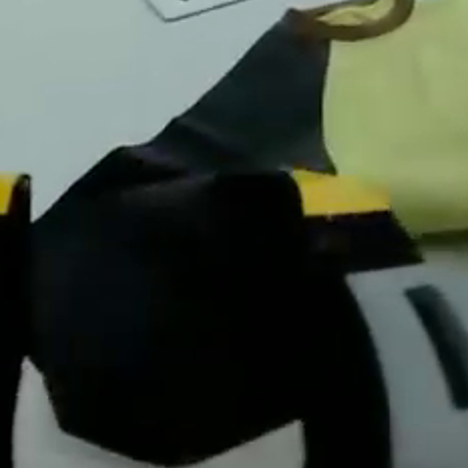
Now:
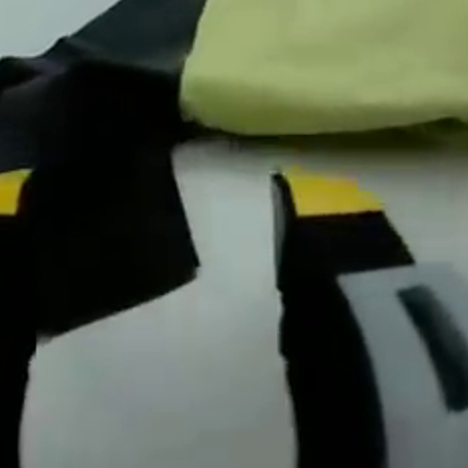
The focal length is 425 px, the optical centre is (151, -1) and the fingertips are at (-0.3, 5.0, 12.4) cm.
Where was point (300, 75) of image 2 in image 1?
[442, 157]
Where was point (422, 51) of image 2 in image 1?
out of view
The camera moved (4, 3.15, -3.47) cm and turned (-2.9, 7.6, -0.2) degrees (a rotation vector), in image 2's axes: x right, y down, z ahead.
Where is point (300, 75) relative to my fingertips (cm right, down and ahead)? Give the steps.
Same point in image 1: (442, 157)
Lens distortion: too large to triangulate
Estimated depth ≈ 19.8 cm
Right of the camera ≈ 7.4 cm
Down from the camera ≈ 3.7 cm
Offset = (right, down, depth) − fingertips = (7.4, 3.7, 19.8) − (-0.3, 5.0, 12.4) = (7.7, -1.3, 7.4) cm
If I closed now, would that point be between the fingertips? no
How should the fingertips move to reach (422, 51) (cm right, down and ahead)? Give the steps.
Same point in image 1: out of view, so can't triangulate
Estimated depth ≈ 19.0 cm
Right of the camera ≈ 14.4 cm
Down from the camera ≈ 2.7 cm
Offset = (right, down, depth) − fingertips = (14.4, 2.7, 19.0) − (-0.3, 5.0, 12.4) = (14.7, -2.3, 6.6) cm
If I closed now, would that point be between the fingertips? no
